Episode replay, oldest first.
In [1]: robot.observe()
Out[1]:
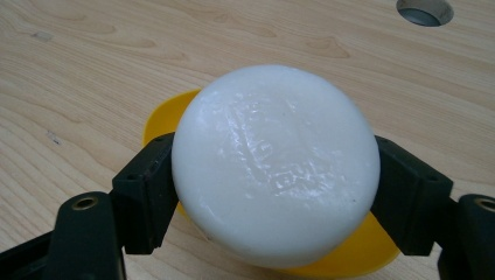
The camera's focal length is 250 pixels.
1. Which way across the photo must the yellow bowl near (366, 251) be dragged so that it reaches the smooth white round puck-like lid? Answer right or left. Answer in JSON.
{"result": "left"}
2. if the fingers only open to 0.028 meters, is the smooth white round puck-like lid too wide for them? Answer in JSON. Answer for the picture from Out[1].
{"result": true}
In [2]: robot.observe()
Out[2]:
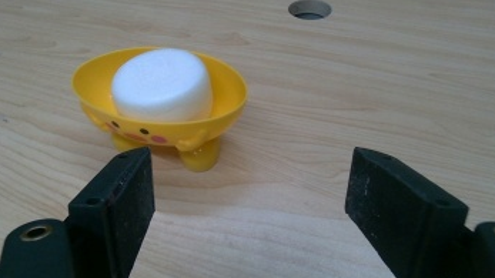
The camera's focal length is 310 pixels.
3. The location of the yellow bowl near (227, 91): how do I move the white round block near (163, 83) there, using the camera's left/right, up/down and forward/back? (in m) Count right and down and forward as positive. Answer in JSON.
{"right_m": 0.040, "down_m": 0.001, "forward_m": 0.023}
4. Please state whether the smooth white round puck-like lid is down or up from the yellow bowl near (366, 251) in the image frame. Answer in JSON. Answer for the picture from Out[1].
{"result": "up"}
